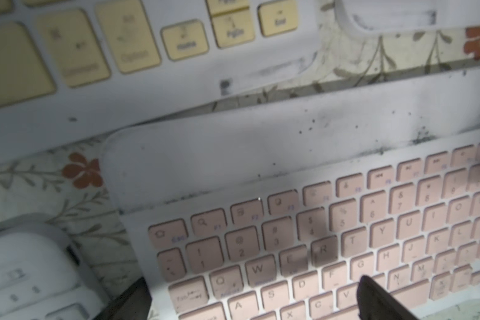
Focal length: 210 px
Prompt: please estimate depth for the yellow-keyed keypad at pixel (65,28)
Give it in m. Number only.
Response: 0.061

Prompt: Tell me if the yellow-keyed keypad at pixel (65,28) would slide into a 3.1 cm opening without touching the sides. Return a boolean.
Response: True

